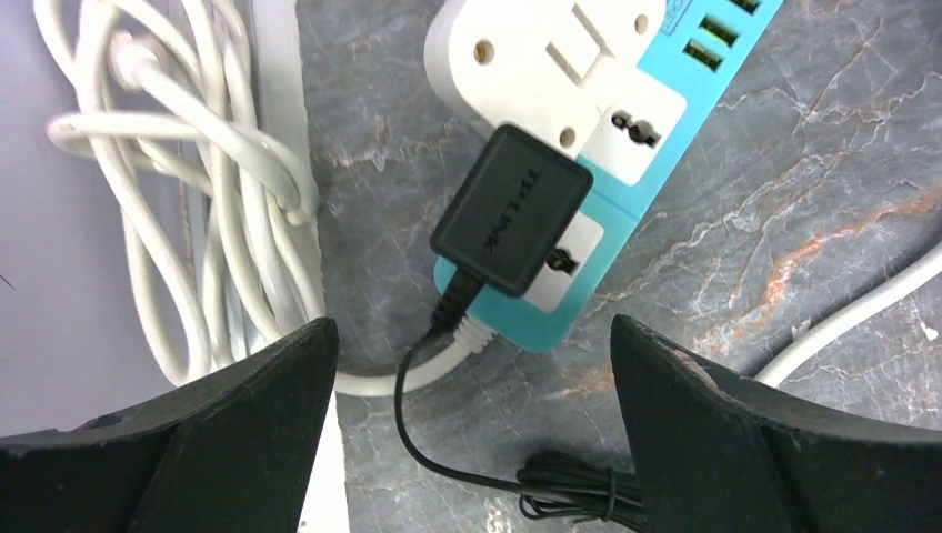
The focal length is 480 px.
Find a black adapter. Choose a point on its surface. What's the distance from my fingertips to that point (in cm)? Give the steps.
Where the fingertips would meet: pixel (472, 328), depth ≈ 14.9 cm
Black adapter: pixel (511, 210), depth ≈ 11.0 cm
Forward = object depth - fingertip depth = 11.0 - 14.9 = -3.9 cm
Right of the fingertips ≈ 0.9 cm
Down from the fingertips ≈ -3.2 cm
Straight-line distance = sqrt(forward^2 + right^2 + down^2) = sqrt((-3.9)^2 + 0.9^2 + (-3.2)^2) = 5.1 cm
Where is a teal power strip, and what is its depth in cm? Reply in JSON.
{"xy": [711, 28], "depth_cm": 15.7}
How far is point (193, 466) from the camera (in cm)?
7.4
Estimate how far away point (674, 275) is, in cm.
18.5
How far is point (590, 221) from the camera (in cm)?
15.6
